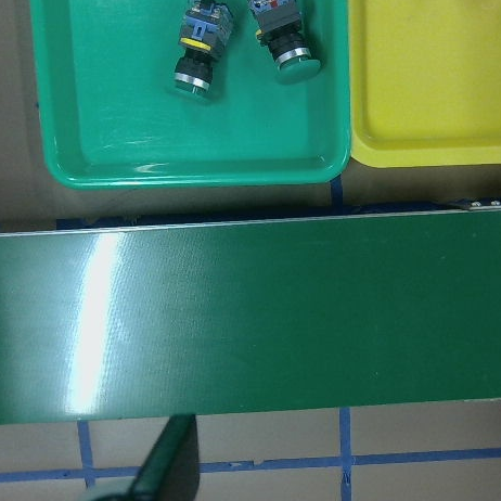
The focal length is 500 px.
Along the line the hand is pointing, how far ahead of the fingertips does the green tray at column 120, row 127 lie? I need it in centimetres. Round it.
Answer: about 28 centimetres
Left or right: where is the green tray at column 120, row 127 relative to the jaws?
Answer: left
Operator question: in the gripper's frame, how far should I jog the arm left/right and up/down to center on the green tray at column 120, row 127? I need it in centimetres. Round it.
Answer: left: 17 centimetres, then up: 12 centimetres
